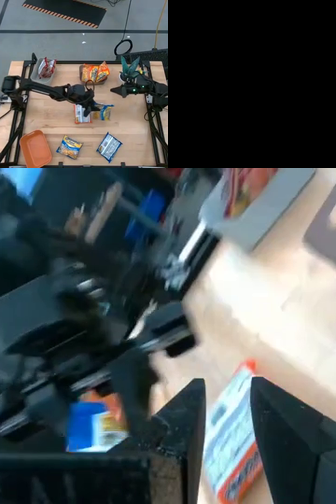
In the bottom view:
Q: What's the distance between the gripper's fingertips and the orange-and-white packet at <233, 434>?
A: 247 millimeters
